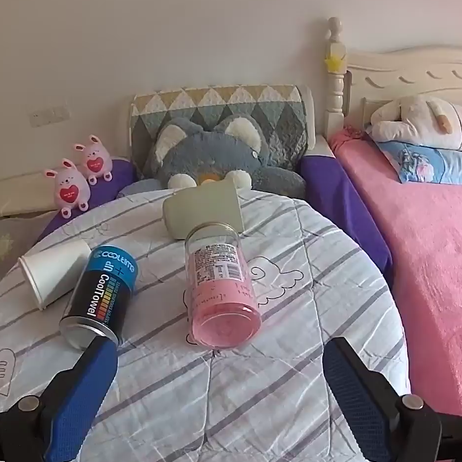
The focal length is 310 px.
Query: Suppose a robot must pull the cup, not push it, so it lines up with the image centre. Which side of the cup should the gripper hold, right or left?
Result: right
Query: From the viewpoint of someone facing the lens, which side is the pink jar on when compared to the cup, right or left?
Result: left
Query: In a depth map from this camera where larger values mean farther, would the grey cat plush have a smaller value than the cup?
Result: no
